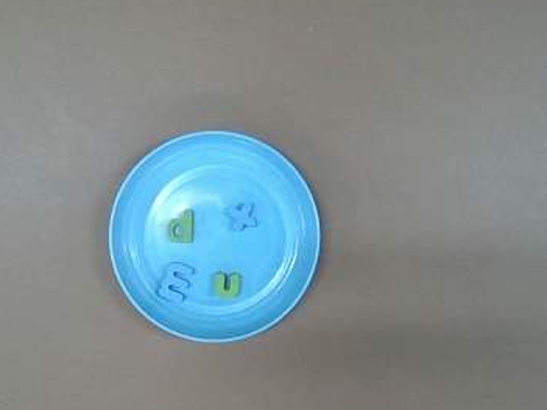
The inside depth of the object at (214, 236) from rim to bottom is 1.9 cm.
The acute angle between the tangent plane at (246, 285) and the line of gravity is 86°.
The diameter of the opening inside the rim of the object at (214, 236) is 18.9 cm.
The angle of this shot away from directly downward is 6°.
